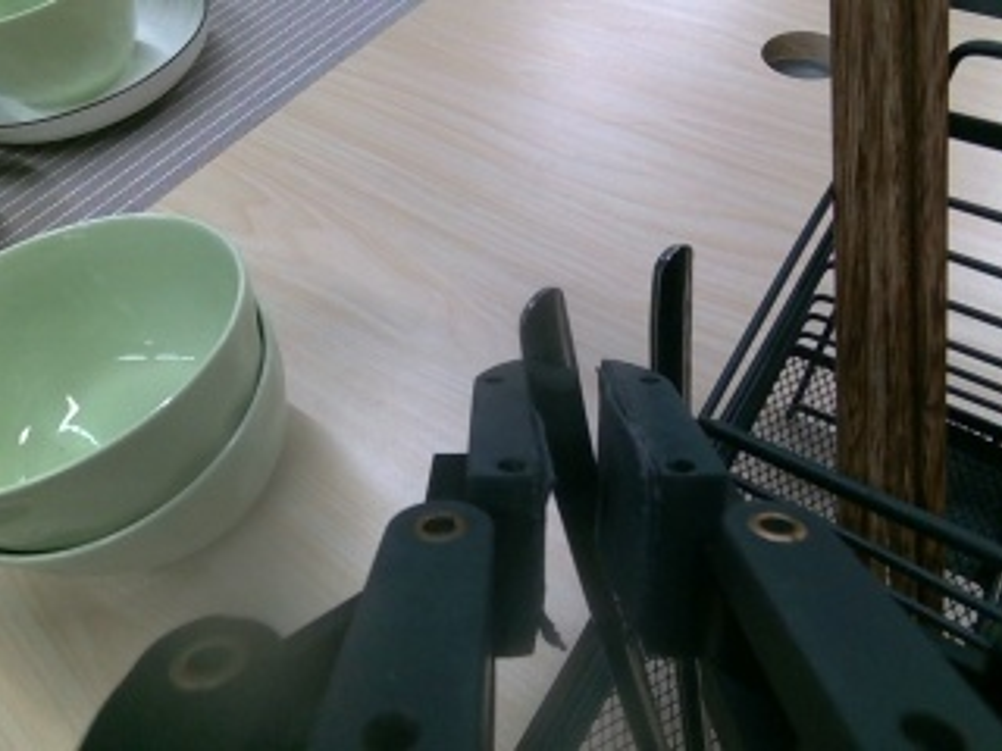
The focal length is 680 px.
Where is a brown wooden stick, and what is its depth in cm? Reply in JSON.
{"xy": [887, 32], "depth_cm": 14.3}
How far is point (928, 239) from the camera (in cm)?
15.3
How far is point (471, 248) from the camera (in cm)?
32.9
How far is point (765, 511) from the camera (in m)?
0.075
